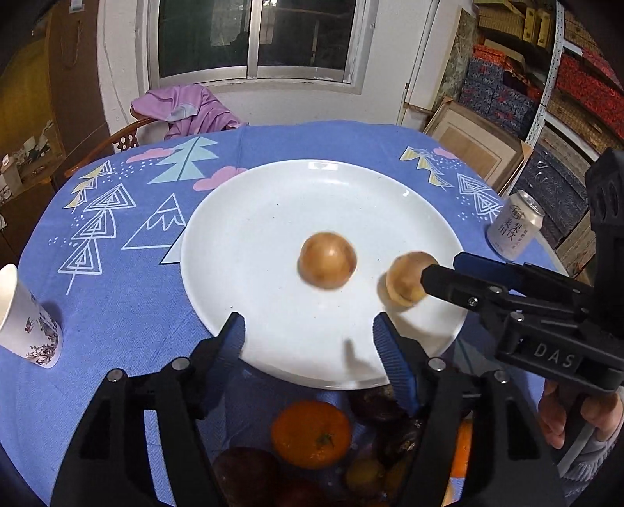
- the white plate seen at (242, 203) depth: 23.6 cm
- depth of point (374, 190): 27.7 cm
- farther of point (196, 200) and point (221, 73): Point (221, 73)
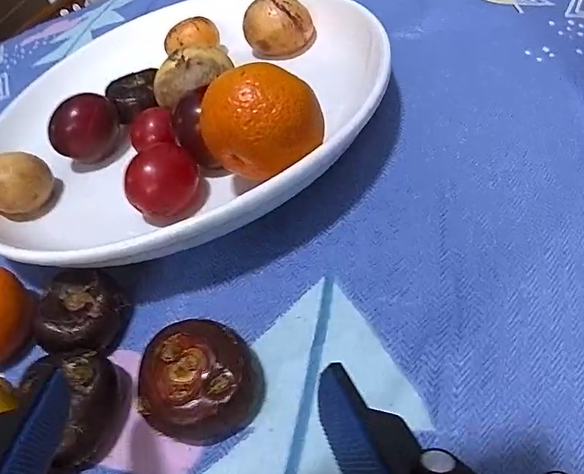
- point (71, 322) depth: 15.5 cm
- depth of the dark brown round fruit seen at (200, 381): 13.3 cm
- farther of point (182, 132) and the tablecloth seen at (488, 306): Point (182, 132)
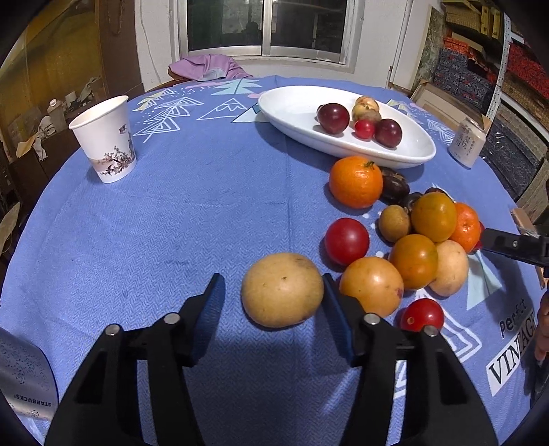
- the red tomato seen at (346, 241) depth: 12.2 cm
- depth of the purple cloth seen at (208, 67): 77.7 cm
- farther of the paper cup seen at (104, 139) and the tan round fruit seen at (282, 290): The paper cup
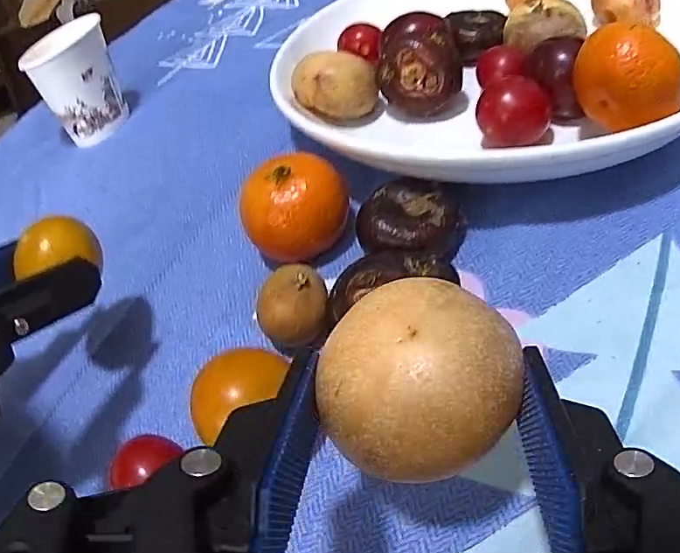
- the large tan pear seen at (419, 379) depth: 10.1 cm
- depth of point (216, 535): 6.9 cm
- farther of point (131, 322) and the mandarin seen at (293, 206): Point (131, 322)
